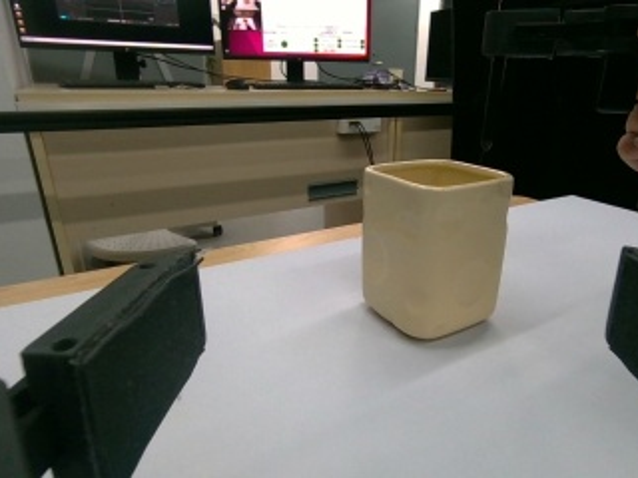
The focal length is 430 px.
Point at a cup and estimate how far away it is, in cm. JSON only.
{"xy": [435, 200], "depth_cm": 25.6}
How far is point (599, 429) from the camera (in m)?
0.23
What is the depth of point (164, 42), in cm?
153.0
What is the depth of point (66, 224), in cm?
123.2
